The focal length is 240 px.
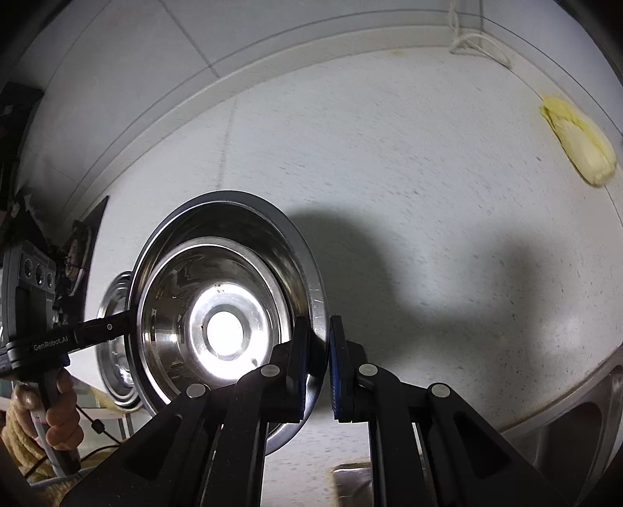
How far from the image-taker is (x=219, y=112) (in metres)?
0.35

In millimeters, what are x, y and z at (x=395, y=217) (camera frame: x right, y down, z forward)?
(74, -38, 200)

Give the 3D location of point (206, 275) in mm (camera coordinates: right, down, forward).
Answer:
(-87, 12, 179)

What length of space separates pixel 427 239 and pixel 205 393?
0.19 meters

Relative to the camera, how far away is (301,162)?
252 mm

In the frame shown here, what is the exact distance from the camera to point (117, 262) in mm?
311

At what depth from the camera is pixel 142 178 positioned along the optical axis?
0.36m

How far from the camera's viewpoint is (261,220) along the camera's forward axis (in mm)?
151

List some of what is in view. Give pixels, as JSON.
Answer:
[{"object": "yellowish cabbage", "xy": [580, 150]}, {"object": "white cord", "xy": [479, 43]}]

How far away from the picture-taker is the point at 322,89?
29.3 cm

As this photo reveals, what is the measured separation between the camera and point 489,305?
151 millimetres

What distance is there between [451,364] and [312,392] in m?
0.12

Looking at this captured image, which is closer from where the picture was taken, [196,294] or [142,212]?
[196,294]

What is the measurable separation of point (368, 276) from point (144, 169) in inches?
19.17

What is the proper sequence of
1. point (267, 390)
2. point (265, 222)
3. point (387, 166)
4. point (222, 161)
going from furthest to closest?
point (222, 161) > point (387, 166) > point (265, 222) > point (267, 390)

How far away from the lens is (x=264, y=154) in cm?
27.5

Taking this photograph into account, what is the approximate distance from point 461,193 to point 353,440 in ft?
0.79

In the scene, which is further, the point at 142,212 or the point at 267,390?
the point at 142,212
